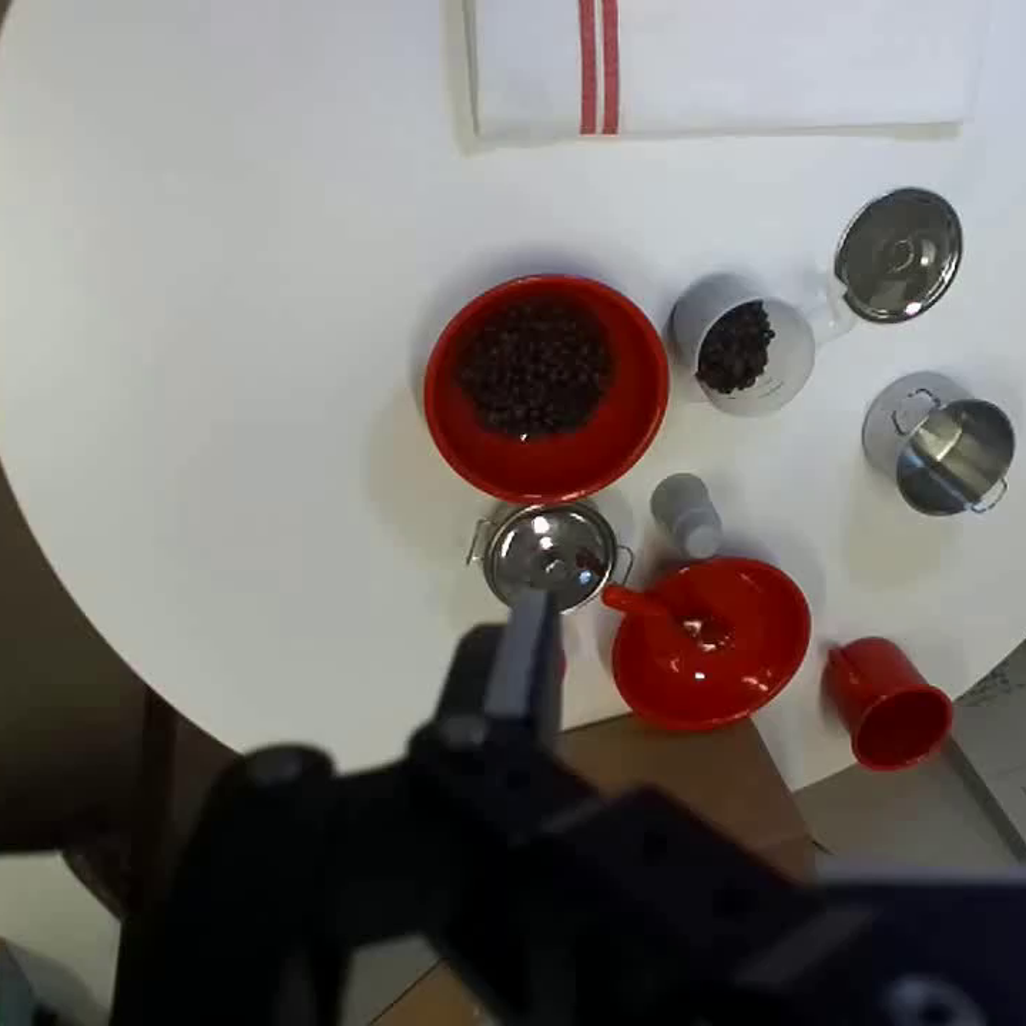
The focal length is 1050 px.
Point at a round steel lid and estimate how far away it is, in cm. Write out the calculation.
Pixel: (901, 254)
Endpoints: (848, 306), (950, 204)
Size in the image = sqrt((950 - 848)**2 + (306 - 204)**2) = 144 px
Physical size ~ 9.6 cm
Distance = focal length * physical size / size in the image = 1050 * 9.6 / 144 = 70.0 cm
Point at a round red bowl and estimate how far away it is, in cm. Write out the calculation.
Pixel: (537, 470)
Endpoints: (423, 399), (669, 377)
Size in the image = sqrt((669 - 423)**2 + (399 - 377)**2) = 247 px
Physical size ~ 16.4 cm
Distance = focal length * physical size / size in the image = 1050 * 16.4 / 247 = 69.7 cm
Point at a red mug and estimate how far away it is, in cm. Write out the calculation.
Pixel: (872, 674)
Endpoints: (860, 639), (918, 762)
Size in the image = sqrt((918 - 860)**2 + (762 - 639)**2) = 136 px
Physical size ~ 11.1 cm
Distance = focal length * physical size / size in the image = 1050 * 11.1 / 136 = 85.7 cm
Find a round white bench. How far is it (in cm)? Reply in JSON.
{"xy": [203, 372], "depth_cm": 68.3}
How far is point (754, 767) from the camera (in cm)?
83.2
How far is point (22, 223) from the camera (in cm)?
61.9
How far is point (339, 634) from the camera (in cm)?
79.8
